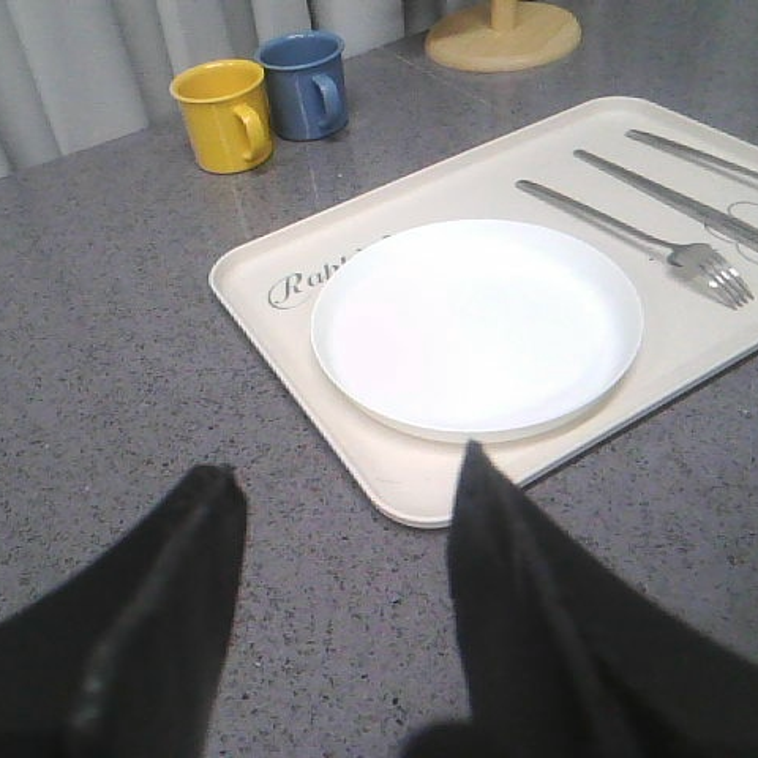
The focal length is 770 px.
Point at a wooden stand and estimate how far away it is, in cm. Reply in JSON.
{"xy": [501, 35], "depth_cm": 75.3}
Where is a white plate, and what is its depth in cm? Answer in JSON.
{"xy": [463, 330], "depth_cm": 44.8}
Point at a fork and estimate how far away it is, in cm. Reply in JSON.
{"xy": [698, 261], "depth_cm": 46.4}
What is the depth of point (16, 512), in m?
0.396
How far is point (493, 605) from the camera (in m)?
0.101
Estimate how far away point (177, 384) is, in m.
0.451
